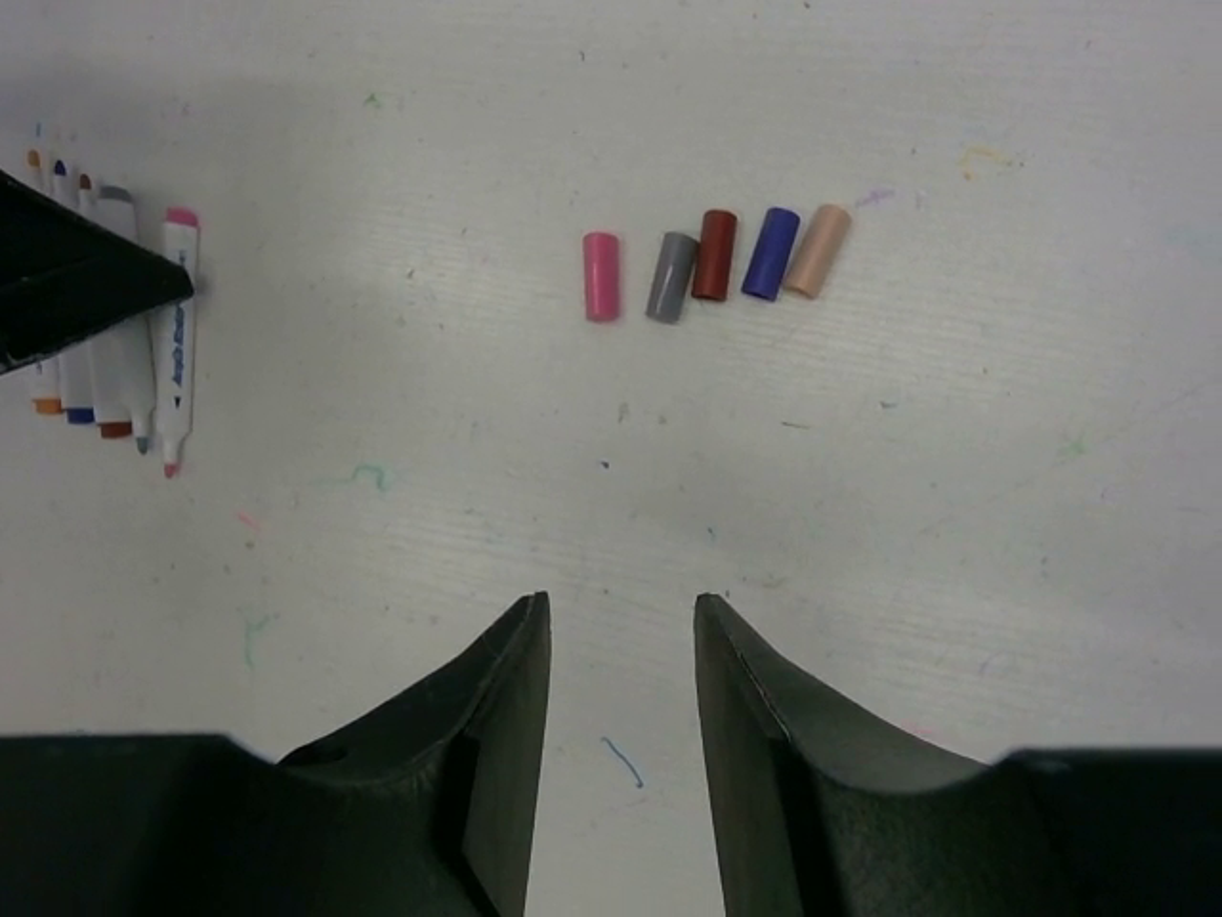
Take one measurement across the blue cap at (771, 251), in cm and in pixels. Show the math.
Physical size ≈ 3.0 cm
Edges: (757, 297), (784, 211)
Apparent size = √((784 - 757)² + (297 - 211)²) = 90 px
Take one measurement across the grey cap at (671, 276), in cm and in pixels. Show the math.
Physical size ≈ 3.1 cm
Edges: (661, 321), (682, 234)
Apparent size = √((682 - 661)² + (321 - 234)²) = 89 px
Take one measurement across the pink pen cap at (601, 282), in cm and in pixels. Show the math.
Physical size ≈ 3.2 cm
Edges: (601, 232), (601, 321)
Apparent size = 321 - 232 = 89 px
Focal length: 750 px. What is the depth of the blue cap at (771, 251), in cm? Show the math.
Distance = focal length × physical size / apparent size = 750 × 3.0 / 90 = 25.0 cm
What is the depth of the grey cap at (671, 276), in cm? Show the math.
Distance = focal length × physical size / apparent size = 750 × 3.1 / 89 = 26.1 cm
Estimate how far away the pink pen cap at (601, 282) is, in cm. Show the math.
Distance = focal length × physical size / apparent size = 750 × 3.2 / 89 = 27.0 cm
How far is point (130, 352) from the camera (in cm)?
31.3
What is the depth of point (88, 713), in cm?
33.8
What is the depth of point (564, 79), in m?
0.279
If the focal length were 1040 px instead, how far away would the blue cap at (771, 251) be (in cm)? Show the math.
Distance = focal length × physical size / apparent size = 1040 × 3.0 / 90 = 34.7 cm
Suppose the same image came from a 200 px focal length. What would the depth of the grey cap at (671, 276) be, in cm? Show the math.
Distance = focal length × physical size / apparent size = 200 × 3.1 / 89 = 7.0 cm
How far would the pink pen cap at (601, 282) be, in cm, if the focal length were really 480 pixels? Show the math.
Distance = focal length × physical size / apparent size = 480 × 3.2 / 89 = 17.3 cm
